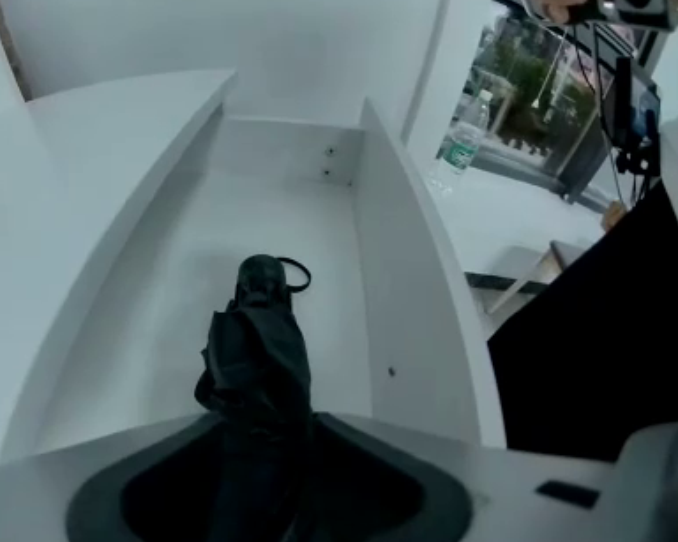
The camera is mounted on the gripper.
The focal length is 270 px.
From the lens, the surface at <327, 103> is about 58 centimeters away.
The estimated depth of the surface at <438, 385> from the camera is 11 centimeters.
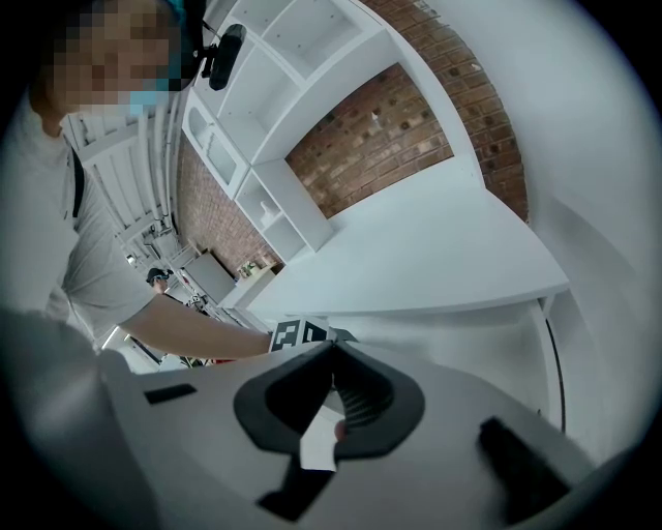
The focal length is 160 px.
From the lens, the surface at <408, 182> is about 58 centimeters away.
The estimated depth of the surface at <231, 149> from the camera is 56 centimeters.
